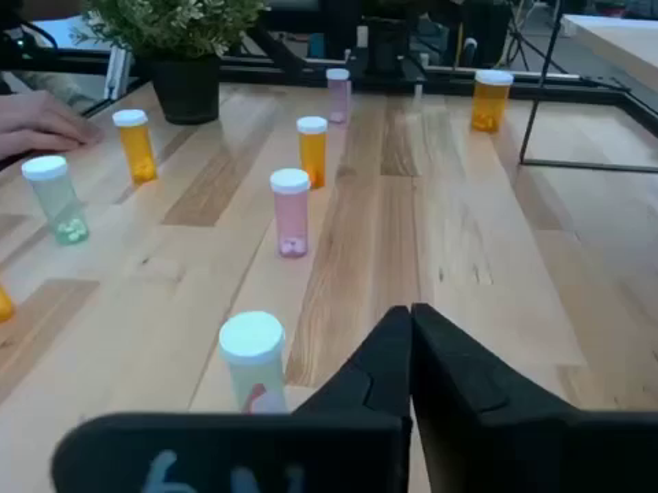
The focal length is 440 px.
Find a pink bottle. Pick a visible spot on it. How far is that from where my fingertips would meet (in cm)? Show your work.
Where the fingertips would meet: pixel (411, 323), depth ~ 10.9 cm
Pink bottle: pixel (289, 180), depth ~ 30.1 cm
Forward = object depth - fingertip depth = 30.1 - 10.9 = 19.2 cm
Right of the fingertips ~ -6.4 cm
Down from the fingertips ~ -6.5 cm
Total distance = sqrt(forward**2 + right**2 + down**2) = sqrt(19.2**2 + (-6.4)**2 + (-6.5)**2) = 21.3 cm
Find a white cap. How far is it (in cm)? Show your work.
Pixel: (250, 336)
Edge pixels: (220, 338), (284, 338)
Span in the image = 284 - 220 = 64 px
Physical span ~ 2.7 cm
Distance from the camera = focal length * physical span / span in the image = 440 * 2.7 / 64 = 18.6 cm
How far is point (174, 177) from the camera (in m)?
0.429
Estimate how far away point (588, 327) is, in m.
0.285
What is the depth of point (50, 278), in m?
0.301
